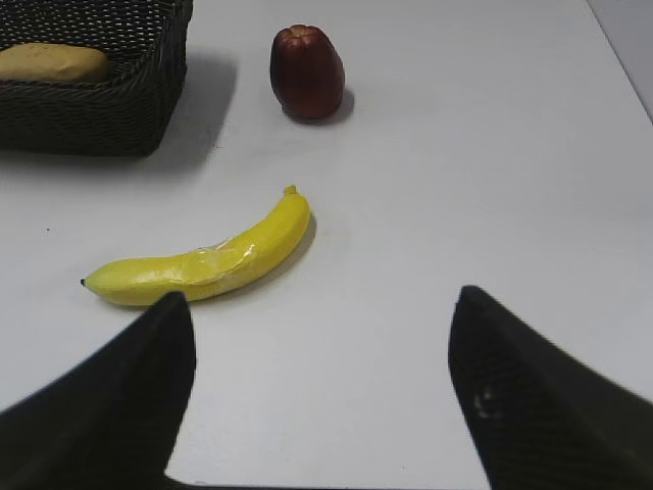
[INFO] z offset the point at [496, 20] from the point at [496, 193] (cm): 15.5
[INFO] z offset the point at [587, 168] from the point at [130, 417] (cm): 35.1
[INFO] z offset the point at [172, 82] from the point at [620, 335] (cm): 13.6
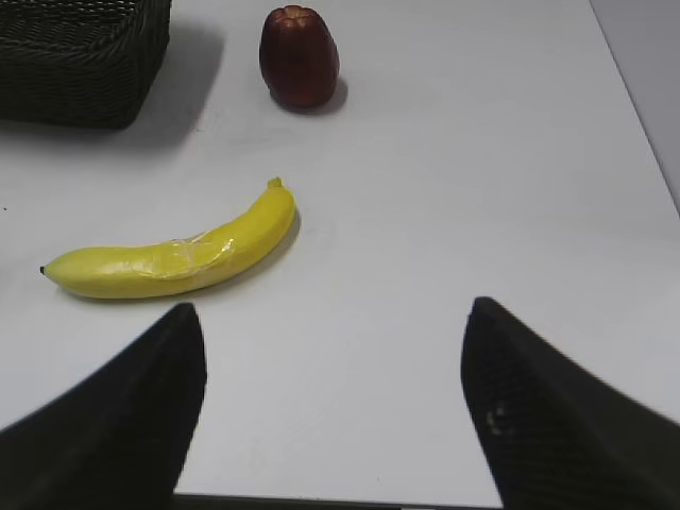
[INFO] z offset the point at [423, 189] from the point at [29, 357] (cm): 9.8
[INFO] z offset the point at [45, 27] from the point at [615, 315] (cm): 15.8
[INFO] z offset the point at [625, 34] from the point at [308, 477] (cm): 26.6
